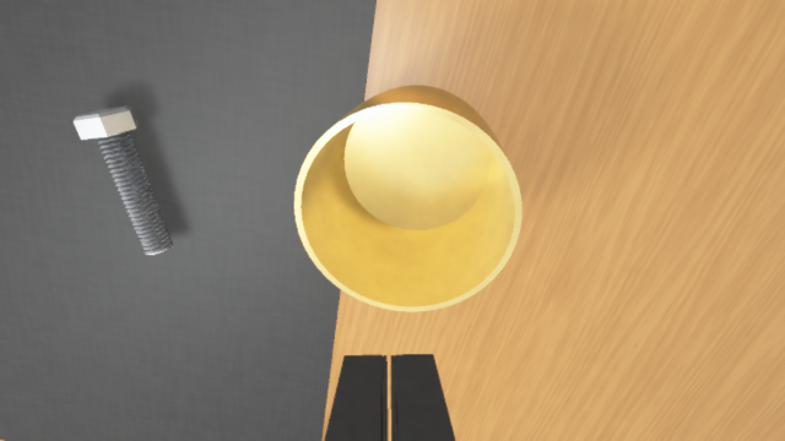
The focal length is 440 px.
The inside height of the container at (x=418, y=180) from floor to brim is 84 millimetres.
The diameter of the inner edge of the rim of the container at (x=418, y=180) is 101 millimetres.
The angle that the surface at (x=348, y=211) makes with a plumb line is 5°.
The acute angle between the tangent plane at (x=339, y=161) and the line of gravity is 6°.
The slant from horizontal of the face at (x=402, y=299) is 89°.
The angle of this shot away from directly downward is 25°.
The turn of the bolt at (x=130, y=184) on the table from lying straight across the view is 82°.
